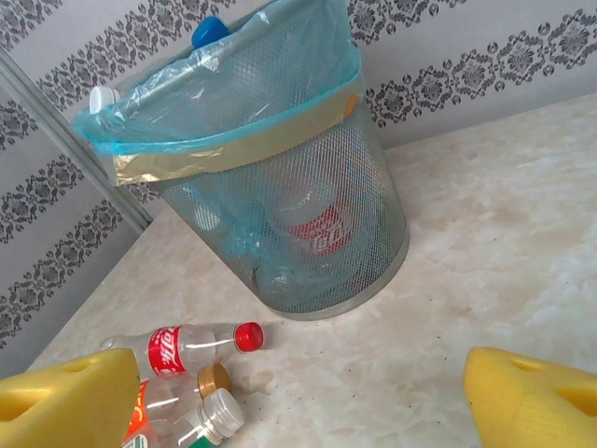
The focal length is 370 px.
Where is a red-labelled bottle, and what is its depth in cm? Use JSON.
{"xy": [187, 347], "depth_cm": 39.6}
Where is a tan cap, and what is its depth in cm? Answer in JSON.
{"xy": [212, 377], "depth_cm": 36.3}
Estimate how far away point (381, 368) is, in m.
0.330
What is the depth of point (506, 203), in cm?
40.9
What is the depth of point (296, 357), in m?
0.385
